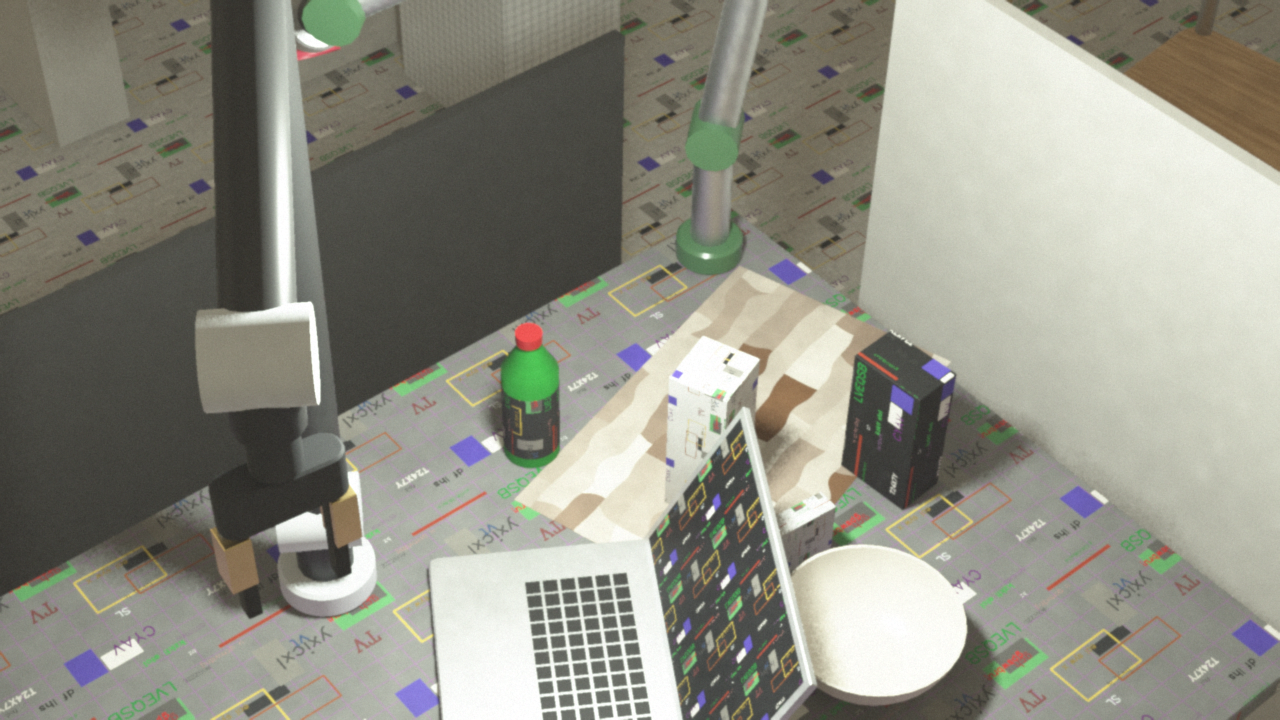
**Next, the distance between the box located at (897, 419) and the bowl located at (877, 623). Answer in metres. Leave out the unit.**
0.22

**Along the viewing direction, how far away is the point at (810, 541)? Answer in metres. Leave out the unit.**
2.26

**I'd like to know the distance between the point at (810, 541) and the point at (927, 371). Answer in metres. Leave out the unit.**
0.22

**Give the depth of the point at (712, 663) relative to the camera. Answer in metres. Leave out the unit.**
2.08

**Distance of the box located at (897, 419) from the lens? Answer in metres. Leave out the unit.**
2.26

